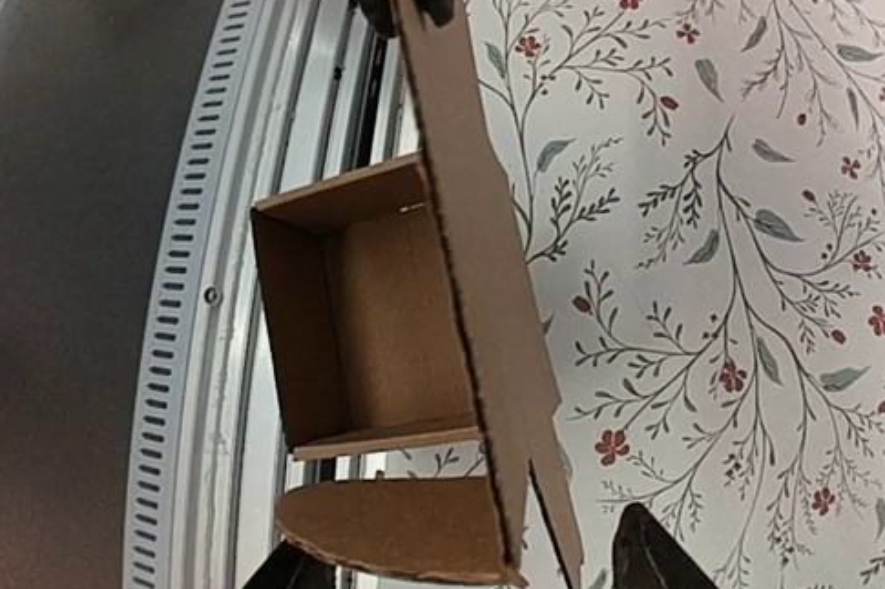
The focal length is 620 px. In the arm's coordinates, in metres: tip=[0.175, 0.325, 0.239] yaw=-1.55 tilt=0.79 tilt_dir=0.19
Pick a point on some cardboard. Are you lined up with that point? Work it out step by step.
Cardboard: at (396, 289)
Spot straight below the gripper: (548, 462)
Gap right in the picture ~ -0.059 m
Gap up in the picture ~ 0.081 m
Picture right, in the arm's axes = (cos(yaw), sin(yaw)) = (cos(-1.55), sin(-1.55)) = (0.021, -1.000)
Picture up, in the arm's axes = (-sin(yaw), cos(yaw)) = (1.000, 0.021)
Move = gap right * picture right + gap up * picture up = -0.059 * (0.021, -1.000) + 0.081 * (1.000, 0.021) = (0.080, 0.061) m
New position = tip + move = (0.175, 0.325) + (0.080, 0.061) = (0.255, 0.386) m
Length of the move = sqrt(0.080**2 + 0.061**2) = 0.101 m
Lined up (within 0.02 m)? 0.101 >= 0.02, so no
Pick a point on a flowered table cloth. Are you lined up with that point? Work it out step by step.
Flowered table cloth: at (758, 0)
Spot straight below the gripper: (548, 462)
Gap right in the picture ~ 0.162 m
Gap up in the picture ~ 0.277 m
Picture right, in the arm's axes = (cos(yaw), sin(yaw)) = (cos(-1.55), sin(-1.55)) = (0.021, -1.000)
Picture up, in the arm's axes = (-sin(yaw), cos(yaw)) = (1.000, 0.021)
Move = gap right * picture right + gap up * picture up = 0.162 * (0.021, -1.000) + 0.277 * (1.000, 0.021) = (0.280, -0.156) m
New position = tip + move = (0.175, 0.325) + (0.280, -0.156) = (0.455, 0.169) m
Length of the move = sqrt(0.280**2 + (-0.156)**2) = 0.321 m
Lined up (within 0.02 m)? 0.321 >= 0.02, so no
